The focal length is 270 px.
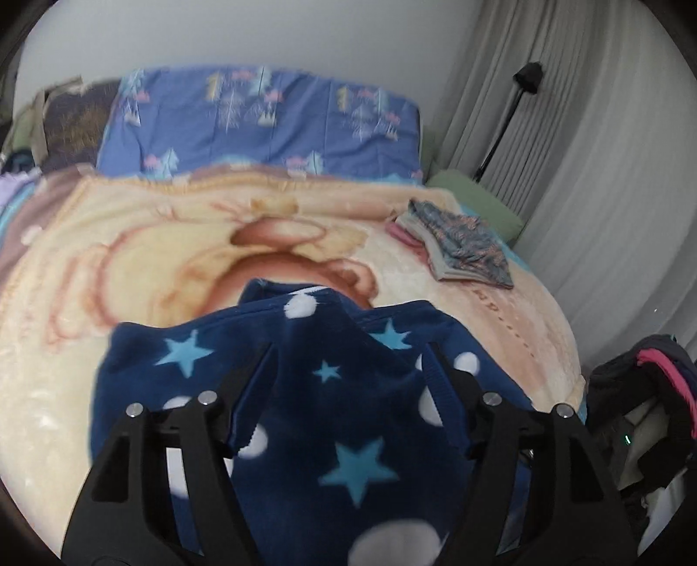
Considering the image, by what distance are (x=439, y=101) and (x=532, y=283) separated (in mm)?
1352

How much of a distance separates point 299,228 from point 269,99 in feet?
2.566

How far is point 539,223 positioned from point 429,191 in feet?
1.946

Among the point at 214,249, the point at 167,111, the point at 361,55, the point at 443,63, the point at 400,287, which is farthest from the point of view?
the point at 443,63

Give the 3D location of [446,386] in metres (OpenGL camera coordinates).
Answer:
(0.035, -0.040, -0.087)

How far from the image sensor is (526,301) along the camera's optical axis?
0.515 m

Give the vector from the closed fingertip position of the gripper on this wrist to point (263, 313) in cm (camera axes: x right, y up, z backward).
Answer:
(-8.2, 0.0, -11.4)

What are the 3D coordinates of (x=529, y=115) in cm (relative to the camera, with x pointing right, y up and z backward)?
(84.7, 76.2, -88.1)

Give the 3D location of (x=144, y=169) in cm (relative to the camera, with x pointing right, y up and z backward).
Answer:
(-76.4, 40.0, -72.2)

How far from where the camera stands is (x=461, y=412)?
73 millimetres

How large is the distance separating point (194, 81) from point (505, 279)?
1.267 meters

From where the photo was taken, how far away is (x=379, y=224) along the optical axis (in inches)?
26.84

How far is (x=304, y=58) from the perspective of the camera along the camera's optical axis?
936mm

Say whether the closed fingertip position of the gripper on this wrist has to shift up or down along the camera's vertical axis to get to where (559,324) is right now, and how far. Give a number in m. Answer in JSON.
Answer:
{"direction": "down", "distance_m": 0.081}

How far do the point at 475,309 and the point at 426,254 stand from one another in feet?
0.567

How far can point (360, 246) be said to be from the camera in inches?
20.46

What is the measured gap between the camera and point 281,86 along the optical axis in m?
0.902

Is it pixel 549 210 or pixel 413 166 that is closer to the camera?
pixel 549 210

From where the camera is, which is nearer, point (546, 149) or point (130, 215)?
point (130, 215)

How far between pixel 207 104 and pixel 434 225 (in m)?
0.971

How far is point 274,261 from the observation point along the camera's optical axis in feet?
1.365

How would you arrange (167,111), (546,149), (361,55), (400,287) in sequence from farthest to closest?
(361,55), (546,149), (167,111), (400,287)

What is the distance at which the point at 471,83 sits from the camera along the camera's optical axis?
44.07 inches

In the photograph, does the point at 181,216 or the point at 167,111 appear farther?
the point at 167,111

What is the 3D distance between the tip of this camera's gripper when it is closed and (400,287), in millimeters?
334

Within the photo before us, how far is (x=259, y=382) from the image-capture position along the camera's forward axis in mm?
90

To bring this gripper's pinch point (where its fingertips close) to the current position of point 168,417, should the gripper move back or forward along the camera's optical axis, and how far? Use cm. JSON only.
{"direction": "back", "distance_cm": 6.7}
